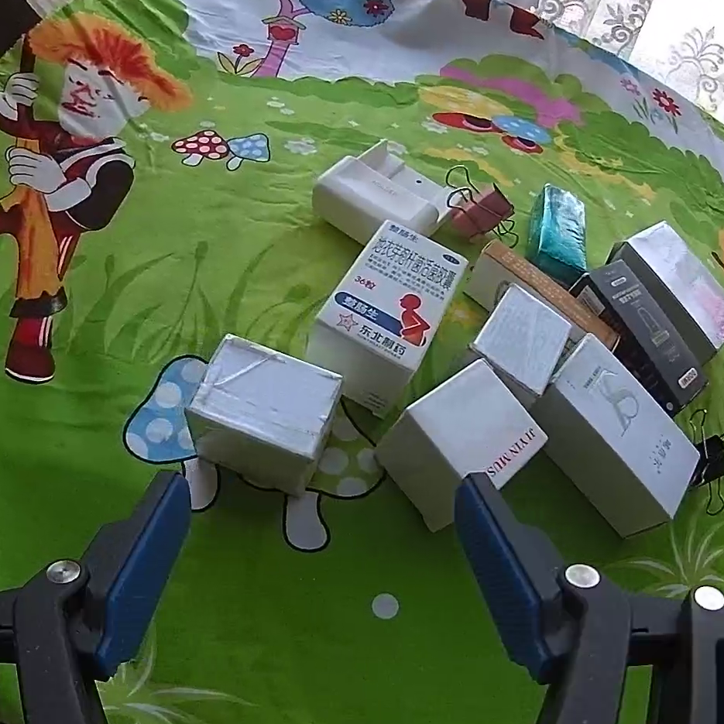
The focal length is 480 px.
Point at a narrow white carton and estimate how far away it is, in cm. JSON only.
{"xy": [373, 331], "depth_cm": 16.8}
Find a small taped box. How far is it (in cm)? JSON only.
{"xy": [468, 425], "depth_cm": 15.2}
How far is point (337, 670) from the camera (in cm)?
14.1
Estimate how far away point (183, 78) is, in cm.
31.3
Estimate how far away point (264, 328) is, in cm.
21.1
